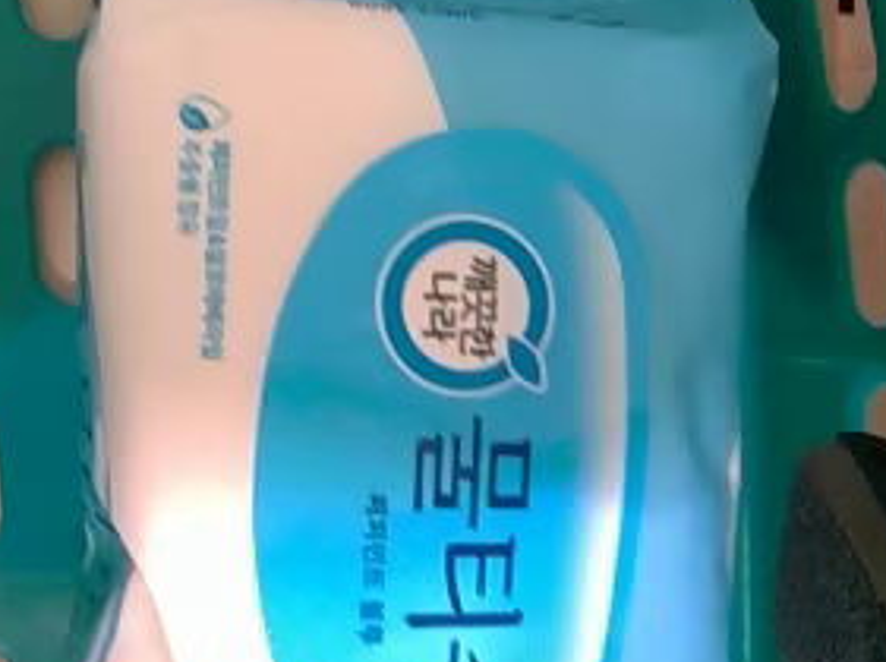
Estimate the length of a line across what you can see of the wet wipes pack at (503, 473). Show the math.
Actual size: about 7.8 cm
Opposite edges: (90, 443), (732, 490)
Size in the image = sqrt((732 - 90)^2 + (490 - 443)^2) = 644 px
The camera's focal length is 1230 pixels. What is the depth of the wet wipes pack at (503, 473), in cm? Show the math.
Depth = focal length * actual size / size in the image = 1230 * 7.8 / 644 = 14.9 cm
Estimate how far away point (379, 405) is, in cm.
13.9
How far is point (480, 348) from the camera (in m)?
0.141
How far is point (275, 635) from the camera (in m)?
0.140
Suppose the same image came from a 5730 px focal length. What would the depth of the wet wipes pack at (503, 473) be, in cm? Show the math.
Depth = focal length * actual size / size in the image = 5730 * 7.8 / 644 = 69.4 cm
